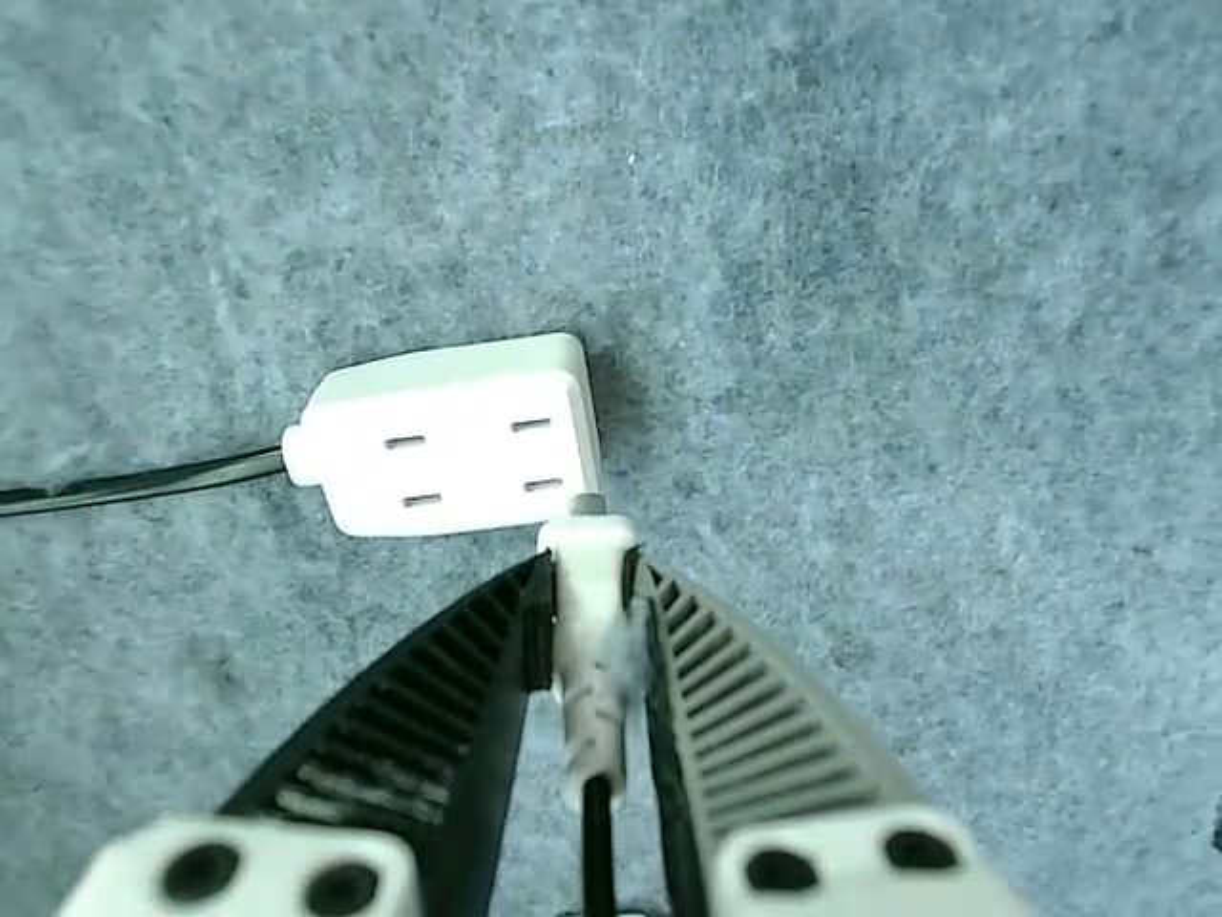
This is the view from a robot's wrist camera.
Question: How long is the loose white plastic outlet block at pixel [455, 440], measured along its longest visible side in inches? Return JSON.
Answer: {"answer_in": 2.2}

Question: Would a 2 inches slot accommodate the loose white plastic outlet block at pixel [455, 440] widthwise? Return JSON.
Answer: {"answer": true}

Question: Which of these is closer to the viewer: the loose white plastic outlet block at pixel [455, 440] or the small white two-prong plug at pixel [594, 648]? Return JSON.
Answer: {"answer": "small white two-prong plug"}

